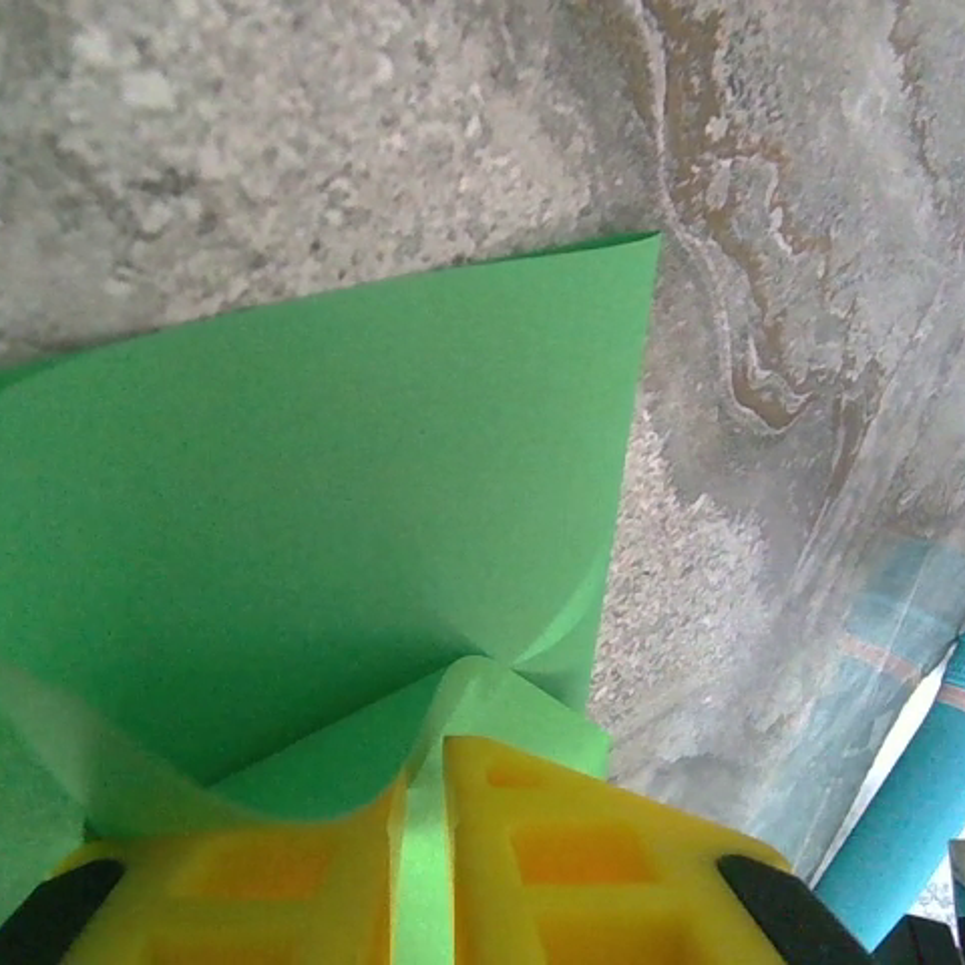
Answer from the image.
[request] After a 32 centimetres push forward along its pointing axis, is the end effector still shy of the marker @ <955, 744>? Answer yes or no.
[reply] no
[request] If I want the fingers aimed exactly at the paper @ <292, 503>, how do I shift them without going forward? Reply in plain English.
[reply] In the wrist camera view, aligning the jaws with the paper @ <292, 503> takes a move of 1.0 centimetres to the left and 4.1 centimetres up.
[request] How far left or right should I steer the arm to line up with the marker @ <955, 744>? Reply in plain English.
[reply] I need to move sideways to line up with the marker @ <955, 744>, and the move is 23.9 centimetres to the right.
